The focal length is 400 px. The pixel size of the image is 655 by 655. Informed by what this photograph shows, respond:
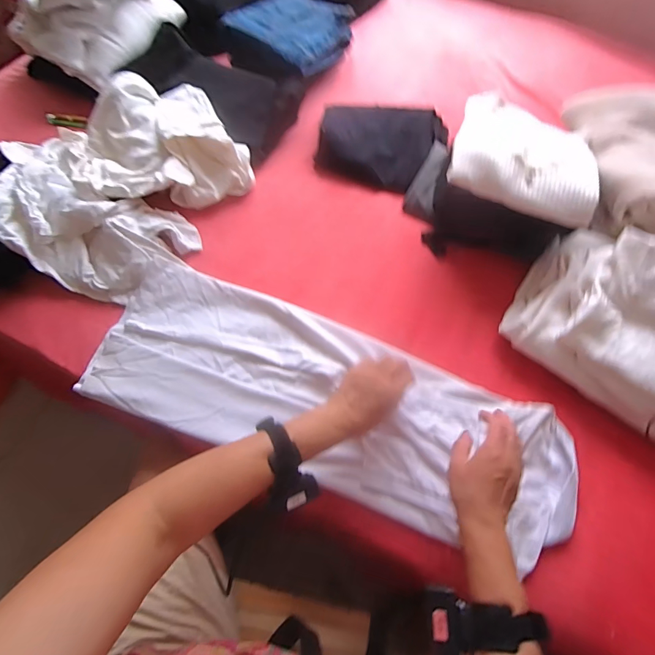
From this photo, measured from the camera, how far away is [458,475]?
0.462 m

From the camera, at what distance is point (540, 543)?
530 mm

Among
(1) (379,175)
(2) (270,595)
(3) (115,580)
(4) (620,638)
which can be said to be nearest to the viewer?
(3) (115,580)

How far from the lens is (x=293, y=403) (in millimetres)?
603

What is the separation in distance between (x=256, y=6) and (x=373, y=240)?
0.635 meters

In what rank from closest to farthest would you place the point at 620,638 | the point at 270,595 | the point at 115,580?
the point at 115,580, the point at 620,638, the point at 270,595

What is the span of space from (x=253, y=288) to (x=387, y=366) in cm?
29.4

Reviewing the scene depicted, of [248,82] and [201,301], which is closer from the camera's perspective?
[201,301]

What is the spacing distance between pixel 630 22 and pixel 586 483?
1.291 meters

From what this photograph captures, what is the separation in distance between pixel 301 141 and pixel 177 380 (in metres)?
0.553

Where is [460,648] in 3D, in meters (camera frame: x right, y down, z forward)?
(0.129, 0.313, 0.388)

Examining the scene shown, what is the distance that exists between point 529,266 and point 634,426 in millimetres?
297

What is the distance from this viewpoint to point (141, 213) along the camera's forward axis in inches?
26.70

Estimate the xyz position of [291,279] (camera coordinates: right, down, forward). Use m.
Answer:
(-0.065, -0.086, 0.710)

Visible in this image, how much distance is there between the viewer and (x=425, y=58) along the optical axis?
0.981 meters

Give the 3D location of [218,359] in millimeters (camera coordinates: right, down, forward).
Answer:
(-170, 49, 625)

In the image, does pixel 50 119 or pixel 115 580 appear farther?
pixel 50 119

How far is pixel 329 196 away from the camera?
30.98 inches

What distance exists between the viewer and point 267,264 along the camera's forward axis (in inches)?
28.55

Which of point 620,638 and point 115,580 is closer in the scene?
point 115,580

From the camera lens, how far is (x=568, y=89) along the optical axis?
3.149ft

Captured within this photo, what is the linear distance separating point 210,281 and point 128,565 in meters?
0.466

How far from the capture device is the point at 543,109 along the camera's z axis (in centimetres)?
92.3
